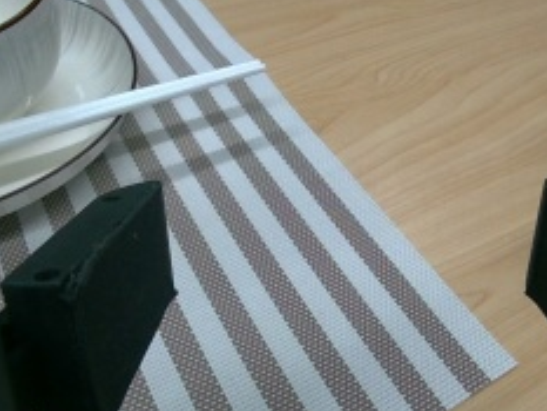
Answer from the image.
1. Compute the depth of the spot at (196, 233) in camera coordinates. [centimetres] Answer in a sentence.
Looking through the camera, the spot at (196, 233) is about 23.3 centimeters away.
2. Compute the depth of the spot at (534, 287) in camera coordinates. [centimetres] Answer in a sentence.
Looking through the camera, the spot at (534, 287) is about 10.0 centimeters away.
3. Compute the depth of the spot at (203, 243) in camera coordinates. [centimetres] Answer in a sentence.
Looking through the camera, the spot at (203, 243) is about 23.0 centimeters away.
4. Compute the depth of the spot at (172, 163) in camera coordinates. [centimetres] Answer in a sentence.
Looking through the camera, the spot at (172, 163) is about 26.3 centimeters away.
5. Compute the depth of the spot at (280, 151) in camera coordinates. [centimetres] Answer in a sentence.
Looking through the camera, the spot at (280, 151) is about 27.3 centimeters away.
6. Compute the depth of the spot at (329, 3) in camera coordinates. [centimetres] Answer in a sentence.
Looking through the camera, the spot at (329, 3) is about 38.5 centimeters away.
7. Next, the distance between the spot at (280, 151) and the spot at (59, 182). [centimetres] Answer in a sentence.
A straight line from the spot at (280, 151) to the spot at (59, 182) would be 10.7 centimeters long.
